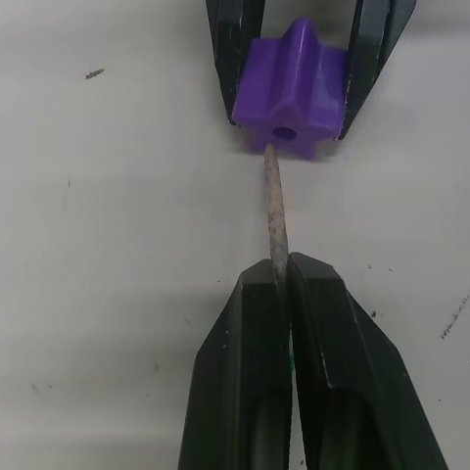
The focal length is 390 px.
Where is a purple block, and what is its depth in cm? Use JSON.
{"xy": [290, 93], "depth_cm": 10.5}
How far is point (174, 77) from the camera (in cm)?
13.8
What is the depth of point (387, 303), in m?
0.11
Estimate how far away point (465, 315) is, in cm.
10.8
